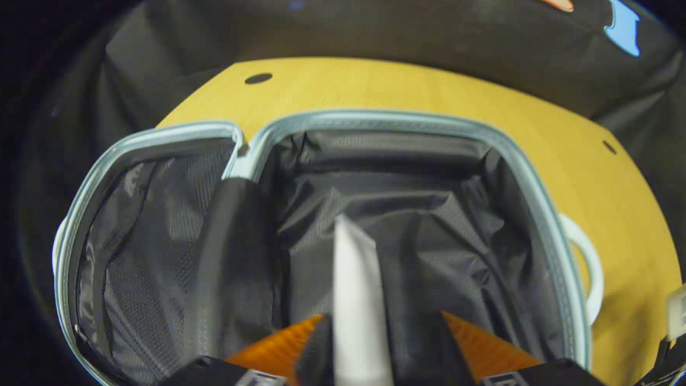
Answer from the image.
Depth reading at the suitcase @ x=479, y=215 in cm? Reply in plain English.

Its depth is about 20.2 cm.

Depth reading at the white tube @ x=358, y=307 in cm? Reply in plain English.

Its depth is about 12.2 cm.

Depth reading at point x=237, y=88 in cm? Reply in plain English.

Its depth is about 41.4 cm.

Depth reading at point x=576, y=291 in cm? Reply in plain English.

Its depth is about 9.4 cm.

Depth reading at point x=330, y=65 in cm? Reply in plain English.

Its depth is about 45.5 cm.

